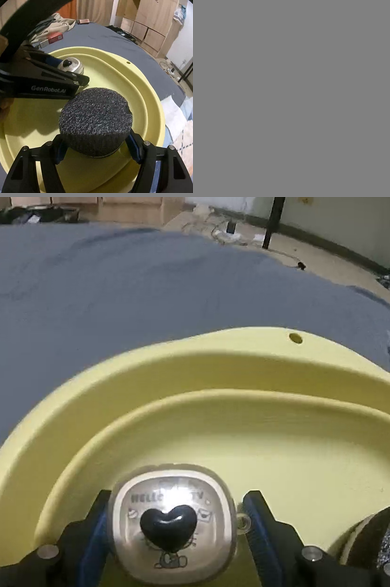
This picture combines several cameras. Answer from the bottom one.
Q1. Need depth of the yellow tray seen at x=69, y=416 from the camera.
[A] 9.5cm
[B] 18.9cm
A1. [A]

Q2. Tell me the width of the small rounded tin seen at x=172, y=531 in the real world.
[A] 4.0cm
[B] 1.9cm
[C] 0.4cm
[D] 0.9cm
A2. [A]

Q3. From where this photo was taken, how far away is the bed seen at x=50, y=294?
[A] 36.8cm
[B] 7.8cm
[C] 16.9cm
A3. [C]

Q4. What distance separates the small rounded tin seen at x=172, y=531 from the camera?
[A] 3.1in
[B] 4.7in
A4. [A]

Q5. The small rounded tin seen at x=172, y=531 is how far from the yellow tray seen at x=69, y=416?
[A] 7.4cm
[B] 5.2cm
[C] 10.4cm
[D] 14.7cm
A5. [B]

